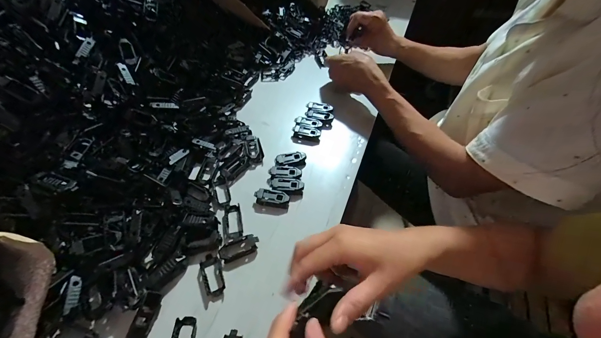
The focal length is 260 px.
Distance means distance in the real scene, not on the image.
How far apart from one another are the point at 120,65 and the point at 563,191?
62.3 centimetres

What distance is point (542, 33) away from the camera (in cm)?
32.4

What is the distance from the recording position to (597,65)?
0.803 ft

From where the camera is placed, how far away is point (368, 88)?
1.501ft

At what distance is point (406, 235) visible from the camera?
0.811 ft

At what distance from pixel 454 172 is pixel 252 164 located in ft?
1.04

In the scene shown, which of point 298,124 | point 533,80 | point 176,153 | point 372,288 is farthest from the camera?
point 298,124

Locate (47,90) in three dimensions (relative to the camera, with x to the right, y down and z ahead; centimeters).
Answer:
(-34.6, -10.8, 35.7)

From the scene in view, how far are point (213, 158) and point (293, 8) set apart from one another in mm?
448

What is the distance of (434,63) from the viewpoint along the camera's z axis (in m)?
0.59

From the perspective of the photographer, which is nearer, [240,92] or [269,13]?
[240,92]

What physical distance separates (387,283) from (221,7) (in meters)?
0.59

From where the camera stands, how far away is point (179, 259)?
312mm

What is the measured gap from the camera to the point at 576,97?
0.853ft

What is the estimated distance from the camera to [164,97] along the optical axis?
1.460 feet

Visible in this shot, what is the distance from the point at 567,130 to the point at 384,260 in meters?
0.24

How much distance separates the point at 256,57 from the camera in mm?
561

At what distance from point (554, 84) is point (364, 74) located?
0.813 feet

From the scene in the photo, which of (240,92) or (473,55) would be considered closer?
(240,92)

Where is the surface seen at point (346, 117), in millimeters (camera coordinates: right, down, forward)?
(101, -114, 576)

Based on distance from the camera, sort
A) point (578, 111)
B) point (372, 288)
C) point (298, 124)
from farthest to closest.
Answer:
point (298, 124) → point (578, 111) → point (372, 288)

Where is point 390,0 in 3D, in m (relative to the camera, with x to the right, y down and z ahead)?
(0.281, -0.527, 0.814)

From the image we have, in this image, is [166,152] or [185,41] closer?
[166,152]
